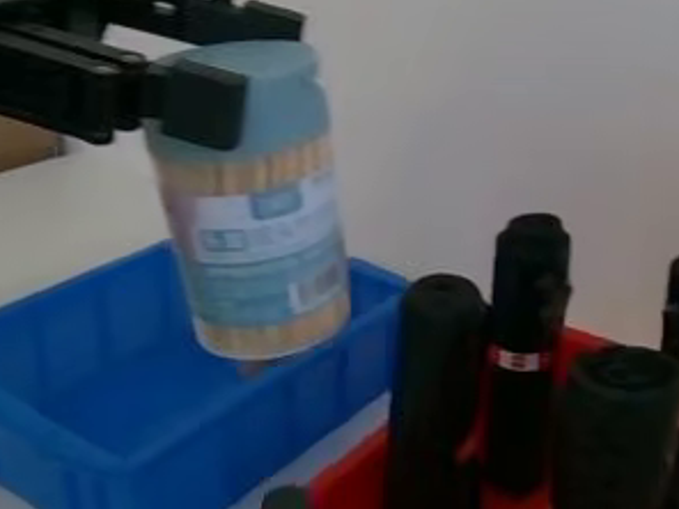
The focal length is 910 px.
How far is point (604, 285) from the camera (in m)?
0.638
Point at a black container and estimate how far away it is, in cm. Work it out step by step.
Location: (430, 484)
Opposite edges: (389, 436), (467, 442)
Span in the image = √((467 − 389)² + (442 − 436)²) = 78 px
Physical span ≈ 3.4 cm
Distance = focal length × physical span ÷ span in the image = 910 × 3.4 ÷ 78 = 39.7 cm
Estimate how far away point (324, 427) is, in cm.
53.9
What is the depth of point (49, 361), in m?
0.547
